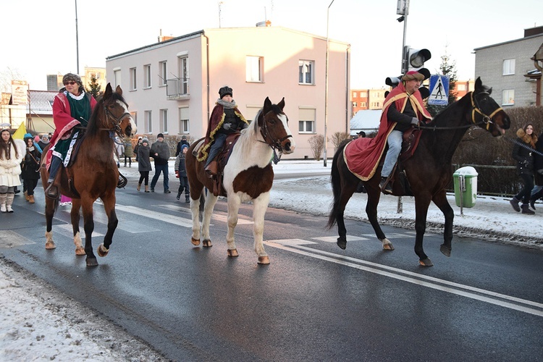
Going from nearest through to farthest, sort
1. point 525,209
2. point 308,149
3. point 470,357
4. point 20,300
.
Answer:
point 470,357 < point 20,300 < point 525,209 < point 308,149

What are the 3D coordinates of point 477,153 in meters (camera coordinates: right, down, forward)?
(5.99, -0.81, 15.35)

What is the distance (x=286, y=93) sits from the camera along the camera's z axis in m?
40.9

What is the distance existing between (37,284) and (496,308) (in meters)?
5.23

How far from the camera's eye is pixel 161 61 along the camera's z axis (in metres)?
43.0

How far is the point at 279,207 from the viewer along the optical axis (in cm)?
1493

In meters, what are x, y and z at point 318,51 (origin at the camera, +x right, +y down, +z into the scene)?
(3.79, -10.38, 42.16)

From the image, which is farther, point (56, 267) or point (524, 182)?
point (524, 182)

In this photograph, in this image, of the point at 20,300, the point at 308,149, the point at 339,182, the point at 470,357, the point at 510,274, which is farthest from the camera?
the point at 308,149

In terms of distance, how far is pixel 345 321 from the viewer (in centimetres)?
503

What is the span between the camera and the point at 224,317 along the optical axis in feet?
17.0

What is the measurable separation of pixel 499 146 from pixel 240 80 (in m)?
26.8

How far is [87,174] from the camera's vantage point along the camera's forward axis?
721cm

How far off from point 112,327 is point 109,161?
304cm

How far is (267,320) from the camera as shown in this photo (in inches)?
200

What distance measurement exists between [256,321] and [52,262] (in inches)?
155

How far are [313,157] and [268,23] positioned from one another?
1238 cm

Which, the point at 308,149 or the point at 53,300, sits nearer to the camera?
the point at 53,300

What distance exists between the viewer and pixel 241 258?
788 centimetres

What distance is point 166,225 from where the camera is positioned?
11125 millimetres

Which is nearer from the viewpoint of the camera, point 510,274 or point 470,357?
point 470,357

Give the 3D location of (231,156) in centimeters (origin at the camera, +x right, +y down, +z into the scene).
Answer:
(-58, -35, 763)

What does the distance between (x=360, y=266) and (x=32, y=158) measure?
1290 centimetres
